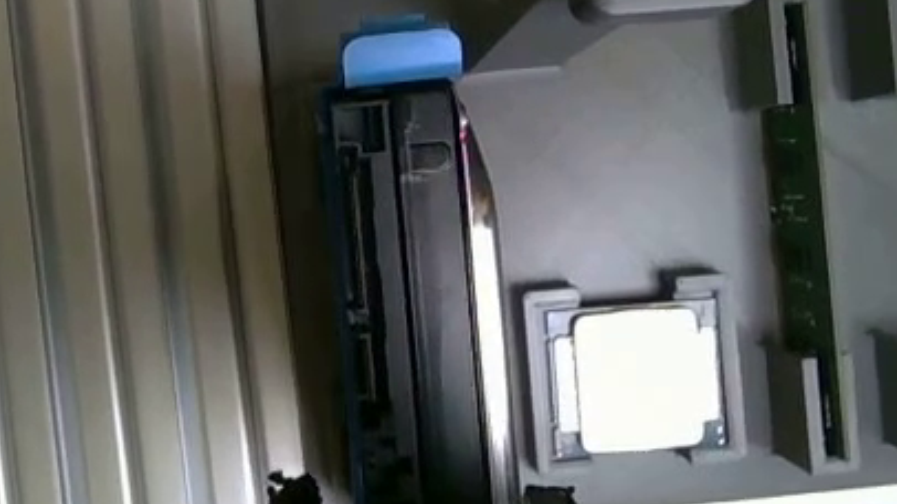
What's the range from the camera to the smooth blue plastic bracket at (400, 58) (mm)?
115
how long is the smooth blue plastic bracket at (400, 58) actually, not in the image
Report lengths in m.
0.016
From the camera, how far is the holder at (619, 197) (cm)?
27.2
